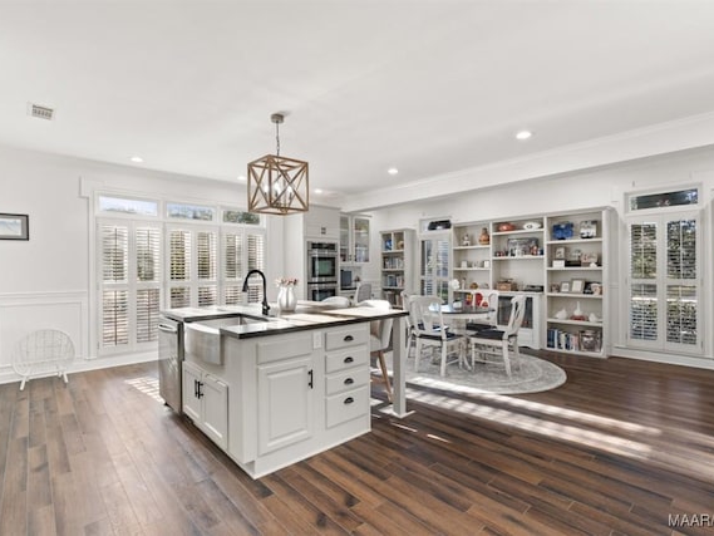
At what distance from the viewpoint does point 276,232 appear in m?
6.81

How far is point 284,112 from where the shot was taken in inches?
138

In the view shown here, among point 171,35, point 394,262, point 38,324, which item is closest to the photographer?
point 171,35

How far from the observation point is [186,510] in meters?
2.05

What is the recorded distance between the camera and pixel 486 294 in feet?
19.6

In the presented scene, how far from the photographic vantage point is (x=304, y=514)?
2.03 m

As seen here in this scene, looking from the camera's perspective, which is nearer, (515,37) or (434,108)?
(515,37)

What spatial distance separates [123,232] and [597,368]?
21.1ft

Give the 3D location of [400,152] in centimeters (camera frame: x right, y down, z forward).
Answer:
(54, -143, 481)

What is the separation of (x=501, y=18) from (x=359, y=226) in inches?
244

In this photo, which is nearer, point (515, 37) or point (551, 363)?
point (515, 37)

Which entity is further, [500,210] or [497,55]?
[500,210]

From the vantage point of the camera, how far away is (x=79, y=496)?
218 centimetres

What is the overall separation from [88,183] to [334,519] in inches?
199

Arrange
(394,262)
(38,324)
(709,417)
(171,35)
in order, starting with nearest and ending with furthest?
(171,35) < (709,417) < (38,324) < (394,262)

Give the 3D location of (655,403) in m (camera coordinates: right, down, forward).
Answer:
(2.75, 1.25, 3.65)

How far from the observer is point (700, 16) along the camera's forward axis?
2.31 meters

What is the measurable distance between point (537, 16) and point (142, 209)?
5.19 meters

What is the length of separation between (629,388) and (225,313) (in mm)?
4152

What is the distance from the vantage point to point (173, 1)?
206 centimetres

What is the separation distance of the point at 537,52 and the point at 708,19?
90cm

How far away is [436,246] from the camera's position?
7690 millimetres

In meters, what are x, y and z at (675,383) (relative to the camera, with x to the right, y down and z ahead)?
(3.43, 1.24, 4.26)
